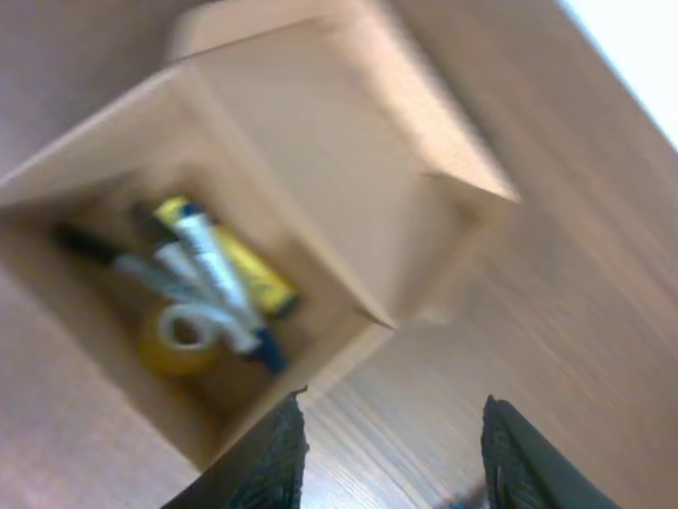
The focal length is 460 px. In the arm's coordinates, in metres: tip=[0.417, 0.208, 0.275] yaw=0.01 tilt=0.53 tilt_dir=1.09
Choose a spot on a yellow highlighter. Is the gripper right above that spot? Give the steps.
Yellow highlighter: pixel (276, 296)
Spot straight below the gripper: (303, 308)
Error right in the image ≈ -0.022 m
Error up in the image ≈ 0.010 m
Image right, in the arm's axes = (cos(yaw), sin(yaw)) = (cos(0.01), sin(0.01)) = (1.000, 0.010)
Image up, in the arm's axes = (-sin(yaw), cos(yaw)) = (-0.010, 1.000)
Move = error right × image right + error up × image up = -0.022 × (1.000, 0.010) + 0.010 × (-0.010, 1.000) = (-0.022, 0.010) m
New position = tip + move = (0.417, 0.208) + (-0.022, 0.010) = (0.395, 0.218) m
Distance to move = √((-0.022)² + 0.010²) = 0.024 m
Lined up (within 0.02 m)? 0.024 ≥ 0.02, so no
